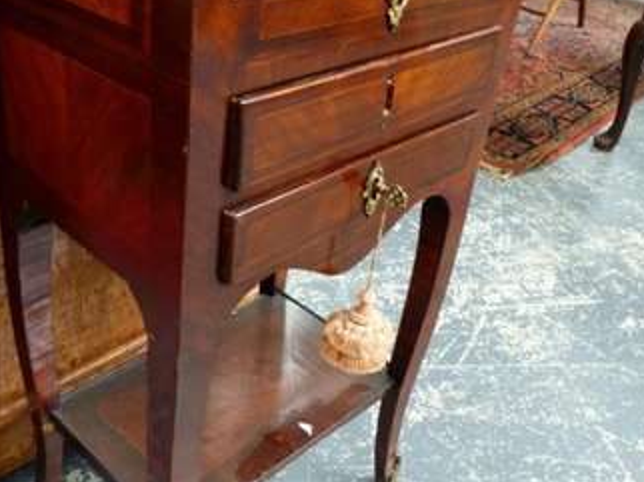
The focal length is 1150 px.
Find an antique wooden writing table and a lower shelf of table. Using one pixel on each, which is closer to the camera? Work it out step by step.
Antique wooden writing table: pixel (235, 125), depth ≈ 86.1 cm
Lower shelf of table: pixel (237, 415), depth ≈ 124.7 cm
Compare the depths: 86.1 < 124.7
Closer: antique wooden writing table
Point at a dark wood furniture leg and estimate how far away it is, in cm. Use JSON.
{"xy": [173, 467], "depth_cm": 100.5}
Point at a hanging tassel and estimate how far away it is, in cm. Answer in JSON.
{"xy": [361, 329], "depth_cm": 112.9}
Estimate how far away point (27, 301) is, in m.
1.16
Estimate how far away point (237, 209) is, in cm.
90.5
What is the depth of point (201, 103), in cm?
83.9
